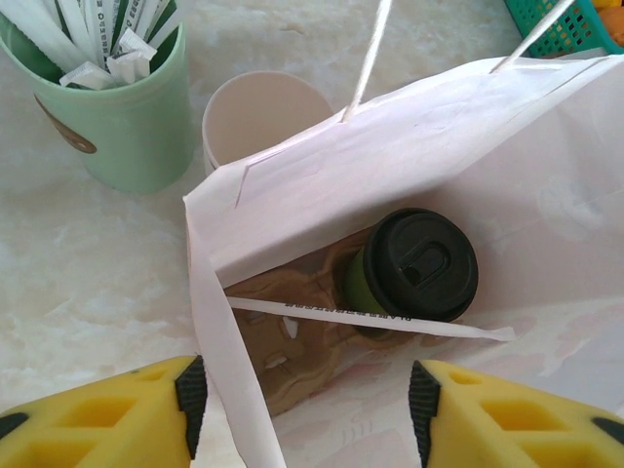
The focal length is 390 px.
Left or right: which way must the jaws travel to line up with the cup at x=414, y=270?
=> The answer is right.
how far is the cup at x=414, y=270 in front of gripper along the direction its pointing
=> 0.162 m from the fingertips.
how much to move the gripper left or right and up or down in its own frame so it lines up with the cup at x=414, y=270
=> Shift 0.074 m right and 0.067 m down.
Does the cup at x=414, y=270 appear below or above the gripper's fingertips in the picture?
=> In the picture, the cup at x=414, y=270 is above the gripper's fingertips.
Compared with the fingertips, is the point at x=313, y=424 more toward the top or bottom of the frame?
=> The point at x=313, y=424 is nearer the bottom of the frame than the fingertips.
